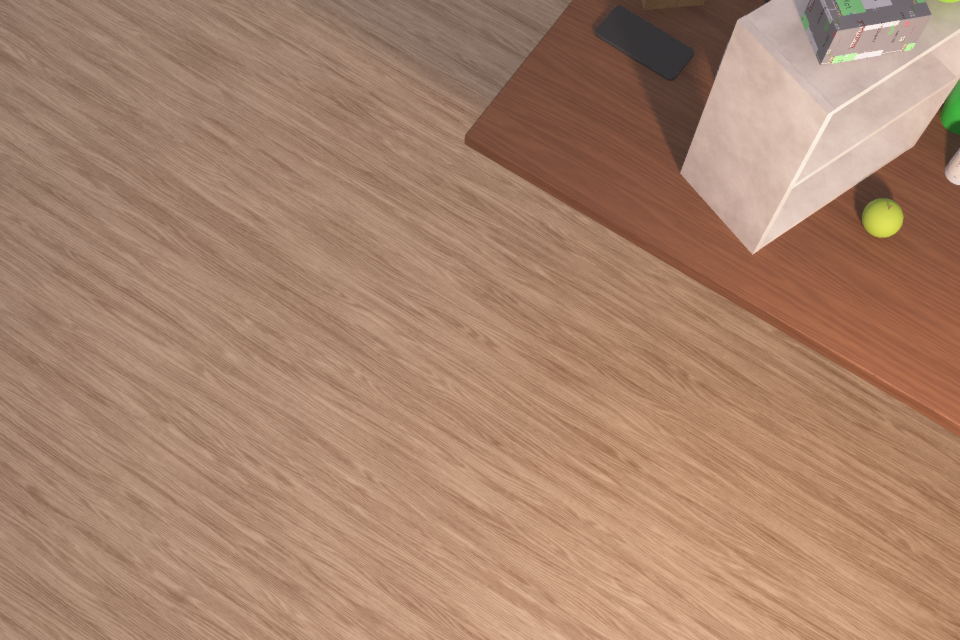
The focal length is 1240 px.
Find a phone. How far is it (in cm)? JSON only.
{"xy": [644, 43], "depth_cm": 204.7}
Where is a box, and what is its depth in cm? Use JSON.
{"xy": [863, 27], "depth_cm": 152.7}
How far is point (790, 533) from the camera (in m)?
2.490
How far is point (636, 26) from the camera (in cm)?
206.1
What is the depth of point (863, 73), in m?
1.584
